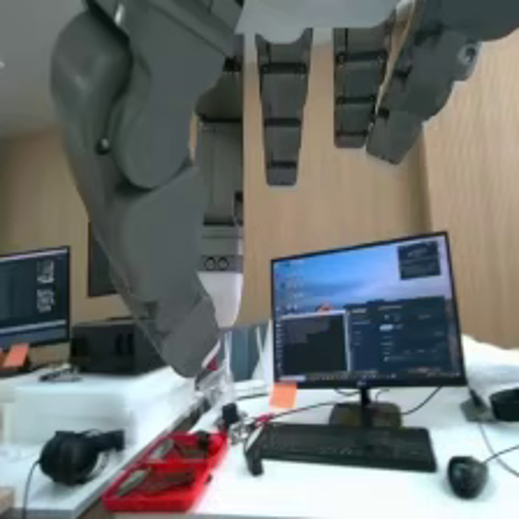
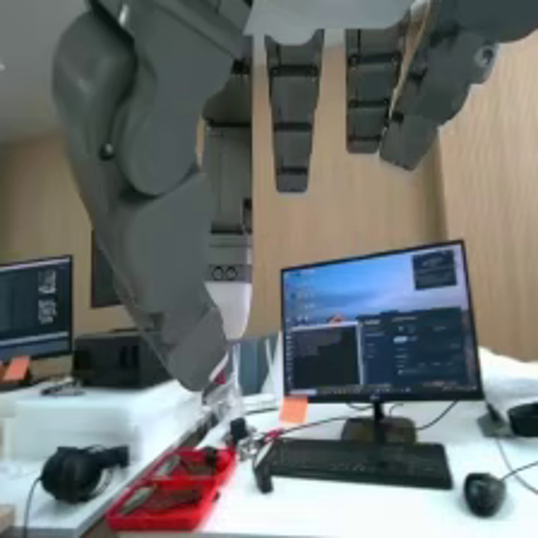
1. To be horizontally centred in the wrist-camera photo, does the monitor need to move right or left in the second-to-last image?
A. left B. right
A. left
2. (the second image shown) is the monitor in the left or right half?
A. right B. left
A. right
